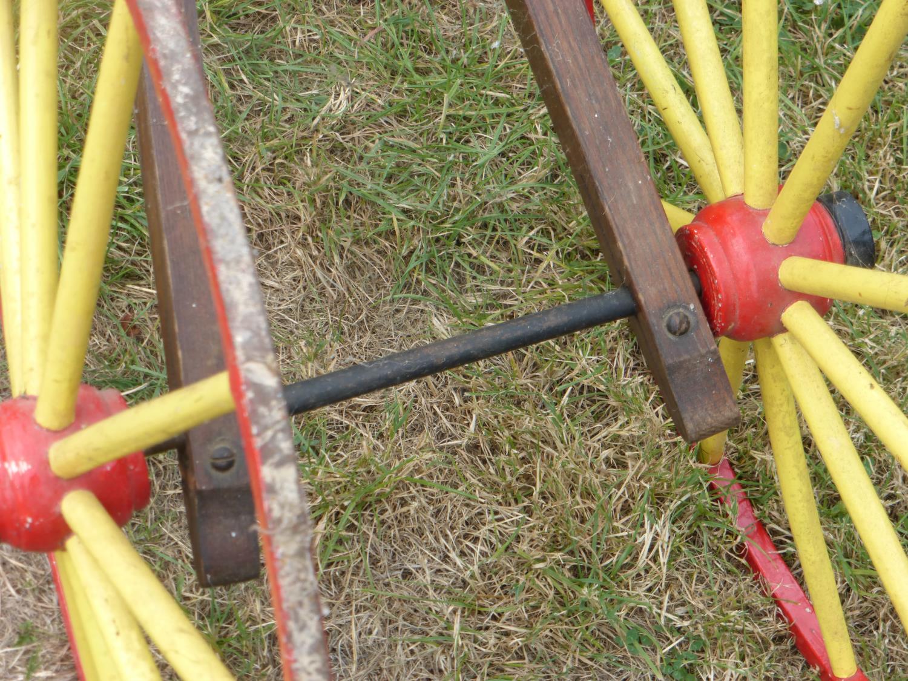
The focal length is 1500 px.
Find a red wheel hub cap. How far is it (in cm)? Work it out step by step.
Position in the image: (751, 265)
Opposite edges: (697, 274), (844, 249)
Size in the image = sqrt((844 - 697)**2 + (274 - 249)**2) = 149 px
Physical size ~ 10.4 cm
Distance from the camera = focal length * physical size / size in the image = 1500 * 10.4 / 149 = 104.7 cm
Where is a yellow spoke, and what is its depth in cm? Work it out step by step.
Position in the image: (143, 426)
Opposite edges: (52, 464), (228, 390)
Size in the image = sqrt((228 - 52)**2 + (464 - 390)**2) = 191 px
Physical size ~ 11.0 cm
Distance from the camera = focal length * physical size / size in the image = 1500 * 11.0 / 191 = 86.4 cm
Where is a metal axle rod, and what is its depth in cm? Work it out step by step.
Position in the image: (450, 355)
Opposite edges: (145, 450), (699, 282)
Size in the image = sqrt((699 - 145)**2 + (450 - 282)**2) = 579 px
Physical size ~ 39.6 cm
Distance from the camera = focal length * physical size / size in the image = 1500 * 39.6 / 579 = 102.6 cm
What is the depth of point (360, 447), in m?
1.32
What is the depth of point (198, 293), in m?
1.00
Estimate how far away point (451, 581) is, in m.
1.29
